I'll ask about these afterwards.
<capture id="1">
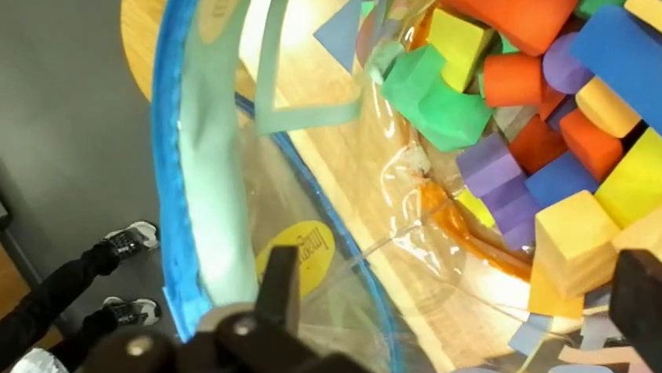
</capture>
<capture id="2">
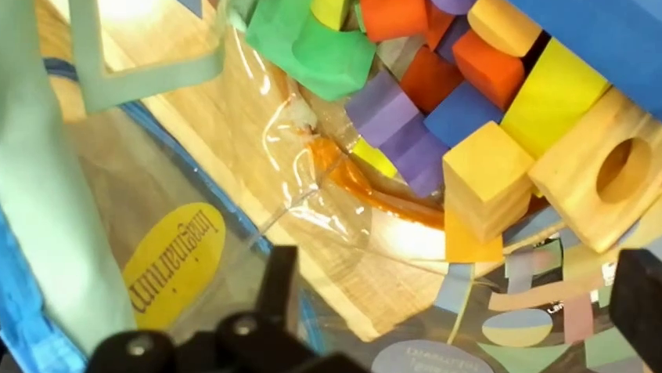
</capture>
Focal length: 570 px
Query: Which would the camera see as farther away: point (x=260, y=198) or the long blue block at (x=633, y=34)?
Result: Point (x=260, y=198) is the more distant one.
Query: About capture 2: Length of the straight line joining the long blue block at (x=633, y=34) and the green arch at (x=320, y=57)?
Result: Close to 19.0 centimetres.
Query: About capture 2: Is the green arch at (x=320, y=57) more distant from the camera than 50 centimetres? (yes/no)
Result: no
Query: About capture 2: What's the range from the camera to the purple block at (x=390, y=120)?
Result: 35.3 centimetres or so.
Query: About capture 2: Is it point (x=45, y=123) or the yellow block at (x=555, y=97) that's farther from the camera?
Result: The yellow block at (x=555, y=97) sits farther back.
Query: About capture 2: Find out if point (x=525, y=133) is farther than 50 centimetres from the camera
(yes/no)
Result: no
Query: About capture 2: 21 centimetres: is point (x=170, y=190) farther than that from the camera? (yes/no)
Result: yes
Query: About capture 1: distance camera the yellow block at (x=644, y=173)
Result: 33.1 centimetres from the camera.
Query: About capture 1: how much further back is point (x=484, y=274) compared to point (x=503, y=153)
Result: Roughly 9.7 centimetres.
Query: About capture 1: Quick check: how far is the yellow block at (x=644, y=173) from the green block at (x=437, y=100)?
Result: About 15.7 centimetres.
